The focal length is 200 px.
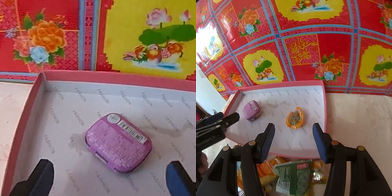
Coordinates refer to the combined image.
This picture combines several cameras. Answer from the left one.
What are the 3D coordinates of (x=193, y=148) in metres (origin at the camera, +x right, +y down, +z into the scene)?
(0.103, 0.054, 0.192)

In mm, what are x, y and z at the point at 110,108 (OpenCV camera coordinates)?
(15, 12, 223)

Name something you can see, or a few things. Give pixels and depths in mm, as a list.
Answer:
- red flowery wall cover (91, 20): 181 mm
- pink box (20, 136): 166 mm

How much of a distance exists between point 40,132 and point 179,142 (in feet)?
0.487

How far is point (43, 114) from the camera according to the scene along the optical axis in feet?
0.693

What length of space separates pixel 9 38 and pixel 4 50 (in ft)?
0.067

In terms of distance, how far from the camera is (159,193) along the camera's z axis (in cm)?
15.9

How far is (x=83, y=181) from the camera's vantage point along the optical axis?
0.165 m

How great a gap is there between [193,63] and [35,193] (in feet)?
0.662

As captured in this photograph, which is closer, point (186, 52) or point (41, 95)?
point (186, 52)

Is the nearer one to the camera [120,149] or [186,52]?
[120,149]

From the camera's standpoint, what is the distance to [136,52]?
20.4cm

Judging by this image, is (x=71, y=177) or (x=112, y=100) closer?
(x=71, y=177)

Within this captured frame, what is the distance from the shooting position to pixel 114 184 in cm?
16.5

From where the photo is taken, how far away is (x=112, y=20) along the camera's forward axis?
7.08 inches

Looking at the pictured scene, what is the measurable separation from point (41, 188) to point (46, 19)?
0.511 ft

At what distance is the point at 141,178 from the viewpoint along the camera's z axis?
6.67 inches

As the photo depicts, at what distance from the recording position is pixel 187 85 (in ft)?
0.732
